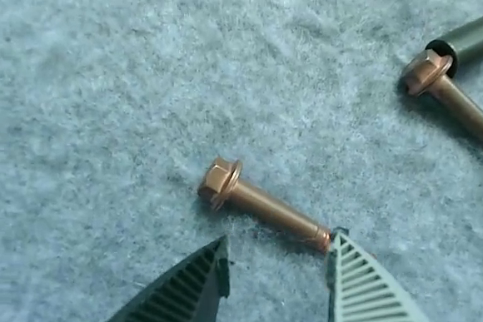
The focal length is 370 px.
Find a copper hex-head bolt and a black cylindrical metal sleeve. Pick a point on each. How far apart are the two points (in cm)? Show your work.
Copper hex-head bolt: at (222, 185), depth ≈ 13.1 cm
Black cylindrical metal sleeve: at (481, 38), depth ≈ 15.5 cm
Gap in the image plane ≈ 12.2 cm
Depth gap = 15.5 - 13.1 = 2.4 cm
Straight-line distance = √(gap in the image plane² + depth gap²) = √(12.2² + 2.4²) = 12.4 cm
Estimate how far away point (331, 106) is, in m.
0.156
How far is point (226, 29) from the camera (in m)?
0.151
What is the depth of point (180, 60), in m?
0.146
